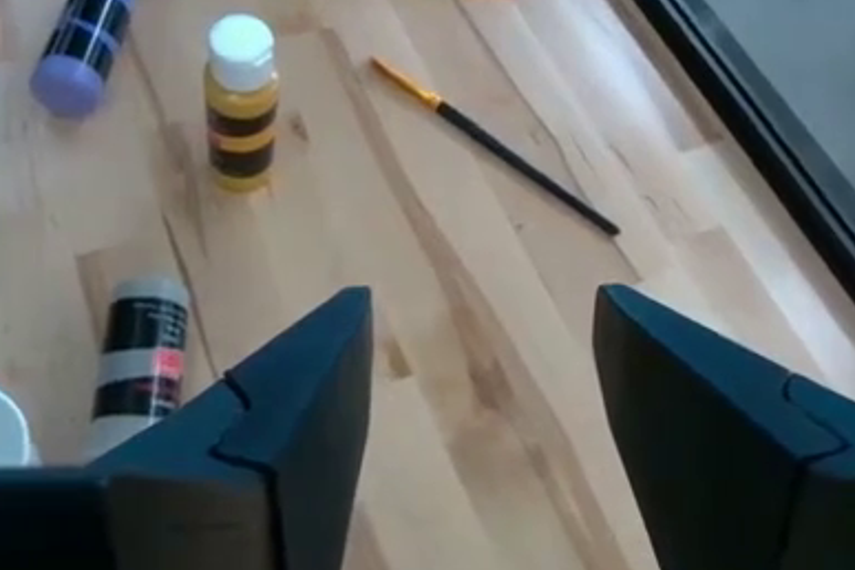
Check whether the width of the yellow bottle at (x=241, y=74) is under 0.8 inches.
no
